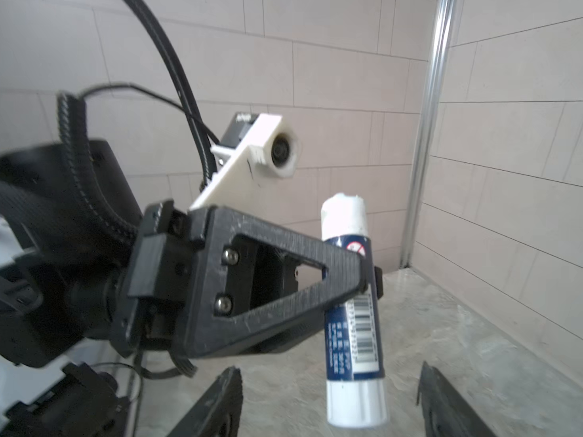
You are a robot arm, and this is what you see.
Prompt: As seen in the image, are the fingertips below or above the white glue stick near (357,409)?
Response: Above

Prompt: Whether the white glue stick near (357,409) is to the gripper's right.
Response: Yes

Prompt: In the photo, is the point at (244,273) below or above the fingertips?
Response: Above

